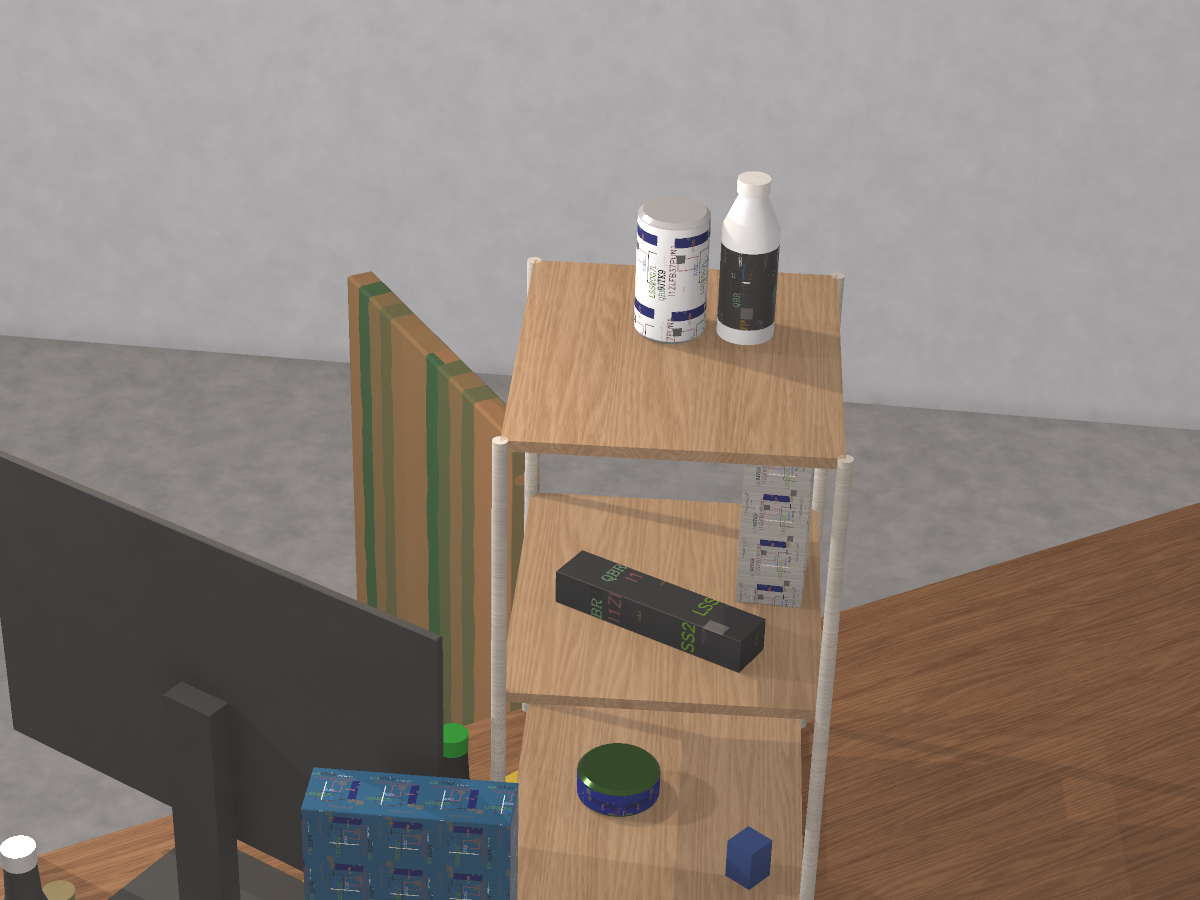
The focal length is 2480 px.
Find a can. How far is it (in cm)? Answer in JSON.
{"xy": [672, 269], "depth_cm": 222.5}
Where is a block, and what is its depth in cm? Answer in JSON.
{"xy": [748, 857], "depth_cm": 240.7}
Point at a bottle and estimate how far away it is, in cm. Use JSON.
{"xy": [749, 264], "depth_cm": 222.8}
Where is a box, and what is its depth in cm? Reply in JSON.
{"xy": [660, 611], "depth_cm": 230.4}
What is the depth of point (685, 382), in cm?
220.8
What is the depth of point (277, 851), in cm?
227.3
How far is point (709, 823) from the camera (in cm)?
251.1
